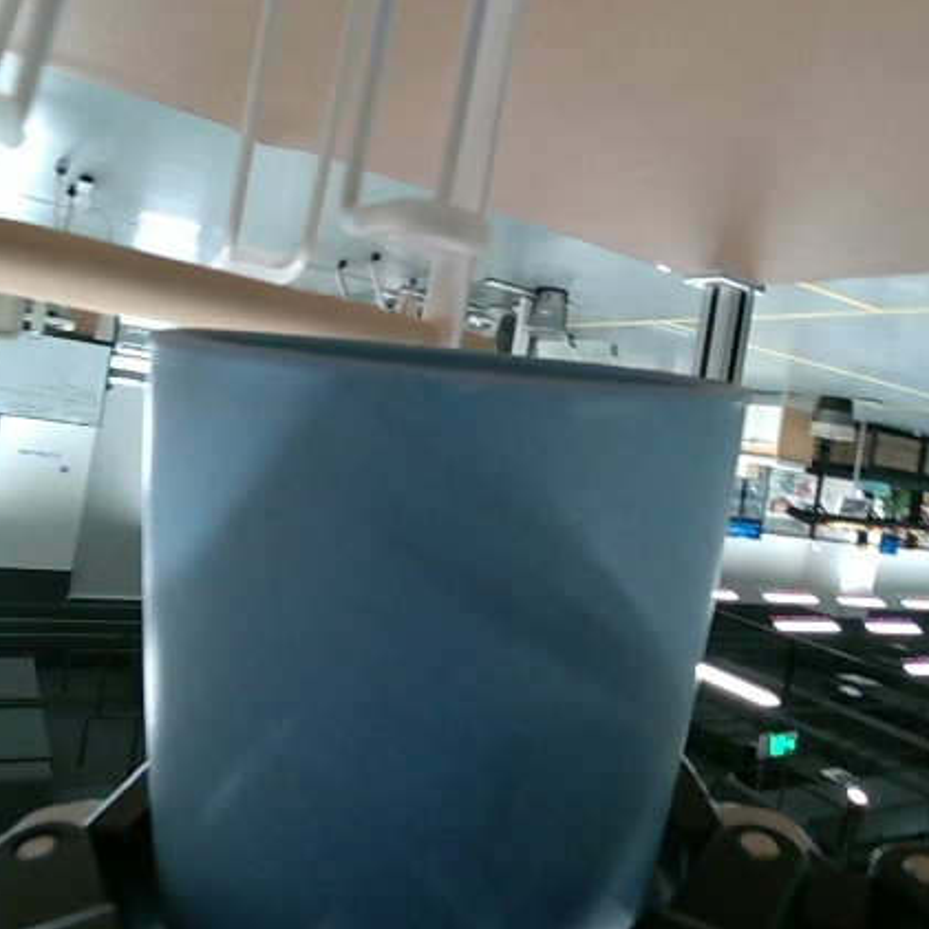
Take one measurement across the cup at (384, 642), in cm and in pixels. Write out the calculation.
True size ≈ 6.8 cm
Endpoints: (144, 627), (697, 663)
Size in pixels = √((697 - 144)² + (663 - 627)²) = 554 px
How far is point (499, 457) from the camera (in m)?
0.085
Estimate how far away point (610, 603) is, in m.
0.093
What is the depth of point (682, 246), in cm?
73.5
